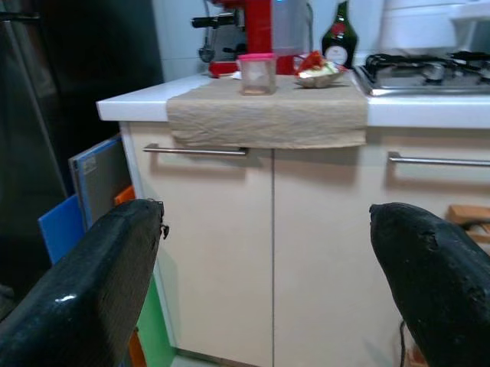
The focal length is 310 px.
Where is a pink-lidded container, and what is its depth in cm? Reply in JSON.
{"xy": [257, 66], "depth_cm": 53.0}
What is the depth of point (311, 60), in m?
0.578
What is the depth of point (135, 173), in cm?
64.4
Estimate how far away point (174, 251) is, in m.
0.711
